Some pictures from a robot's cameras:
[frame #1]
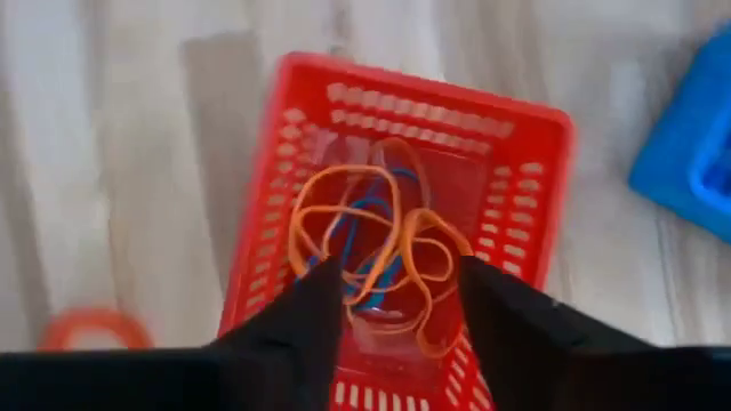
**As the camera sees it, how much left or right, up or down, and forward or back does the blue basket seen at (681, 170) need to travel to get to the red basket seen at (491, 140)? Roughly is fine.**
Left: 7 cm; up: 1 cm; forward: 2 cm.

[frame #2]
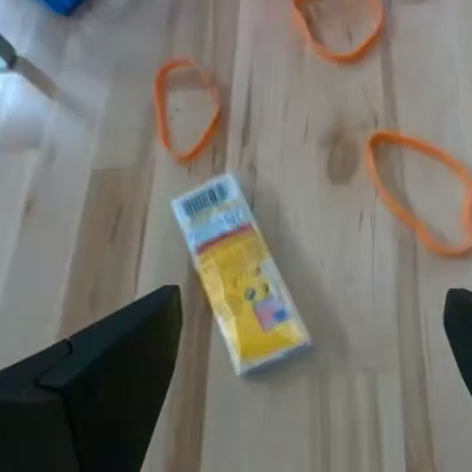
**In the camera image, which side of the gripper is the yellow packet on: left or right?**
Left.

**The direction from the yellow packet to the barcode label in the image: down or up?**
Up.

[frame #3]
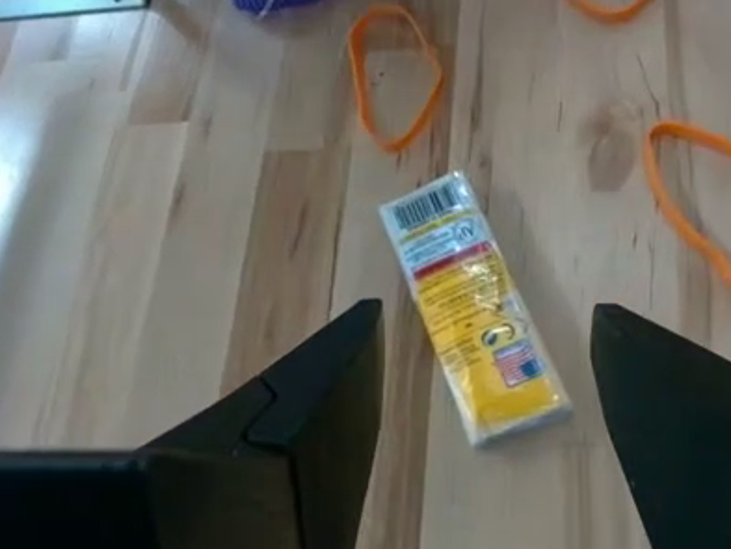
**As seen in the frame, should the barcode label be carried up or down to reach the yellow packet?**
Down.

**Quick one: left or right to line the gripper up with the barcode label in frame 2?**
Left.

